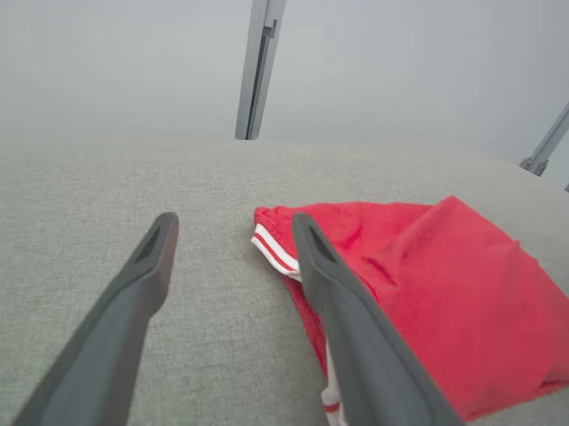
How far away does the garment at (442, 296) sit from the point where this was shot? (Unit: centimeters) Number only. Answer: 18.6
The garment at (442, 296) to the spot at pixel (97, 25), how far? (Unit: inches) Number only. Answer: 25.7
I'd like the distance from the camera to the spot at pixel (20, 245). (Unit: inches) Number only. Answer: 7.4
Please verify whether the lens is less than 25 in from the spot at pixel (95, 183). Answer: Yes
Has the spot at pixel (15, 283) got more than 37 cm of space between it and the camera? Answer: No
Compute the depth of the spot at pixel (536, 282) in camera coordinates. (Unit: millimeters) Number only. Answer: 225
